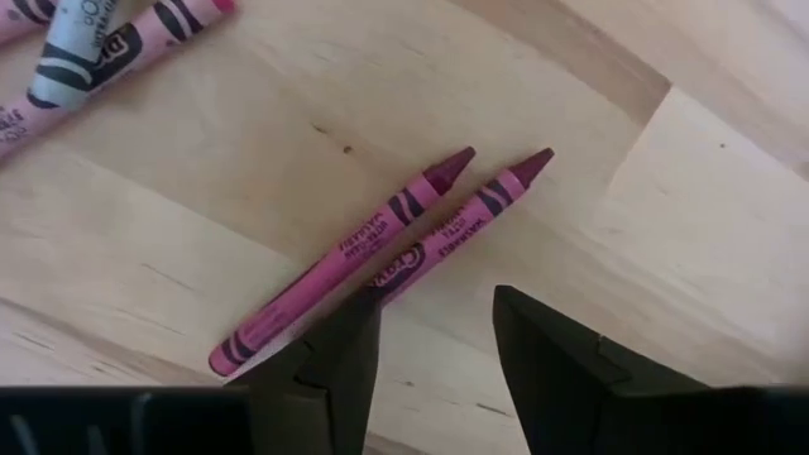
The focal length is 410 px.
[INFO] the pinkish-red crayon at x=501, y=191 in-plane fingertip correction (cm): 1.5 to the right, 2.8 up
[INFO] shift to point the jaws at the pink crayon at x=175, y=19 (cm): 6.1 to the left, 6.8 up
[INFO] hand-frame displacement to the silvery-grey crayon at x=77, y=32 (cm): 7.7 to the left, 6.5 up, 0.3 back
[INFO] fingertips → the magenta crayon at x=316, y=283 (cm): 3.3
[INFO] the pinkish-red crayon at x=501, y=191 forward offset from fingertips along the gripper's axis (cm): 0.7
